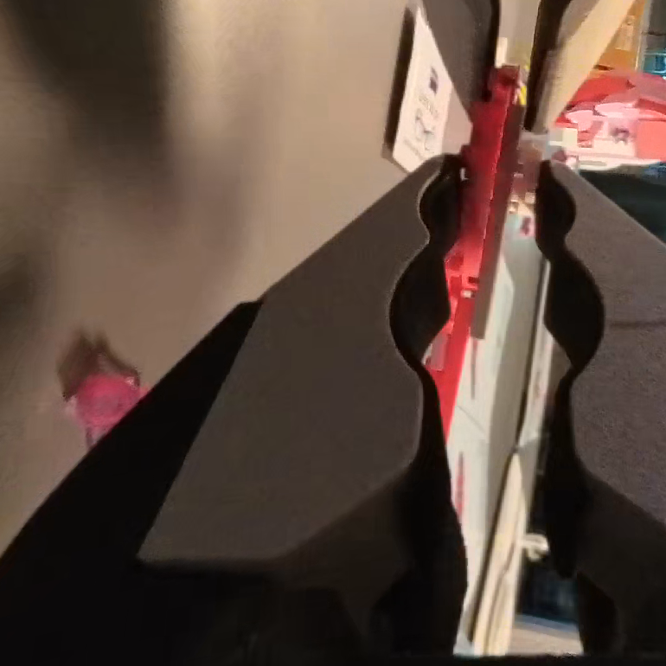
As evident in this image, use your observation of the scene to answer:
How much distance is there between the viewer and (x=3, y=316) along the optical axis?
0.11 m

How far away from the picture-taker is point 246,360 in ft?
0.31

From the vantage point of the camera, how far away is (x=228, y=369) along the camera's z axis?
92 mm

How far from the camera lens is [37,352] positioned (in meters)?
0.11

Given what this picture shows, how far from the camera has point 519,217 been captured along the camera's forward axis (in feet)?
1.41

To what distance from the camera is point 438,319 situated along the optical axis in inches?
4.44

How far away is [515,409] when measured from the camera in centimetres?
52.7
